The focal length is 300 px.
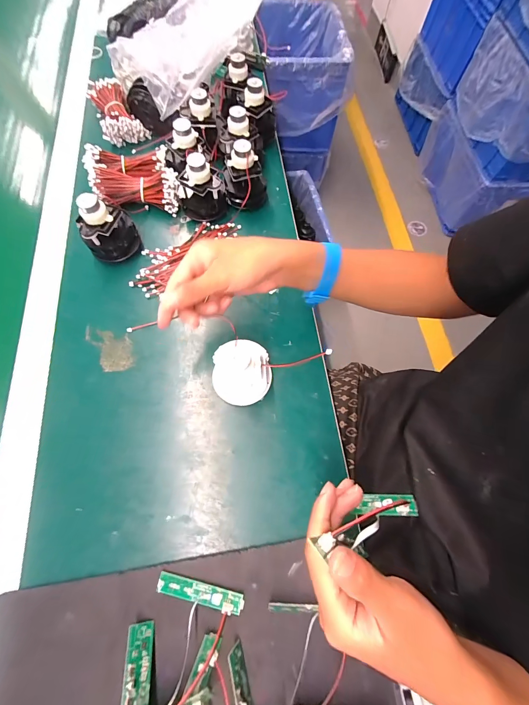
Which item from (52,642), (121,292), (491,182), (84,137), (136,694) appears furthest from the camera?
(491,182)

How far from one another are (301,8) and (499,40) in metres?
0.71

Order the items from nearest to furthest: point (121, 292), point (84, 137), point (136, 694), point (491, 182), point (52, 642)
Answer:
point (136, 694)
point (52, 642)
point (121, 292)
point (84, 137)
point (491, 182)

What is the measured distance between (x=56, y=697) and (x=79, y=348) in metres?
0.33

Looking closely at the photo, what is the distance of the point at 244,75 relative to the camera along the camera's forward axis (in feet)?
1.58

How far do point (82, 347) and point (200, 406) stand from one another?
169 mm

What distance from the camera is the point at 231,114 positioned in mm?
423

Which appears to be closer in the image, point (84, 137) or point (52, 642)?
point (52, 642)

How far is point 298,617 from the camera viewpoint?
289mm

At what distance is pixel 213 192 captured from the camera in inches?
16.35

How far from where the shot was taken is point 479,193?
1.18 m

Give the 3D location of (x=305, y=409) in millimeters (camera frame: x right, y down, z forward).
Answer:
(50, 70, 362)

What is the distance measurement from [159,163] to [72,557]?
1.661 ft

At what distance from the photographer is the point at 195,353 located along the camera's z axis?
38.1 centimetres

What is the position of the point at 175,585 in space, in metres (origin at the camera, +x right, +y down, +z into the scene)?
(-0.086, 0.225, 0.289)

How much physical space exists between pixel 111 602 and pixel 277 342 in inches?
12.54

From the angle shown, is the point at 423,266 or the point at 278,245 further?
the point at 423,266

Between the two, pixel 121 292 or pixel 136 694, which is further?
pixel 121 292

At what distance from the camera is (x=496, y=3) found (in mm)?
1060

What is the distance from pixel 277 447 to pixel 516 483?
0.22 meters

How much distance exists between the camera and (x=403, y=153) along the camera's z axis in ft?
5.35

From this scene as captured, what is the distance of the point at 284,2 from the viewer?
3.376 feet

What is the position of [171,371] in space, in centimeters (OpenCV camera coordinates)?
(-11.7, 2.3, 37.3)
